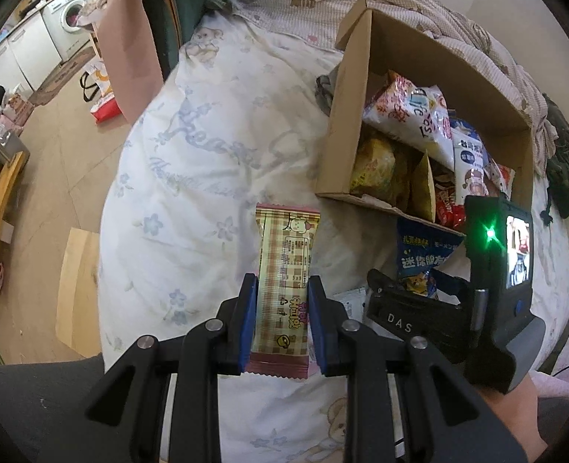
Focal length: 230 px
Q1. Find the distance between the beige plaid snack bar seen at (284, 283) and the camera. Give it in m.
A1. ~0.119 m.

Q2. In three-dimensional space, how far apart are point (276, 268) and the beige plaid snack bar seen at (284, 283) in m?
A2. ~0.009 m.

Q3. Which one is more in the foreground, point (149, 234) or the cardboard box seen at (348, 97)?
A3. The cardboard box seen at (348, 97).

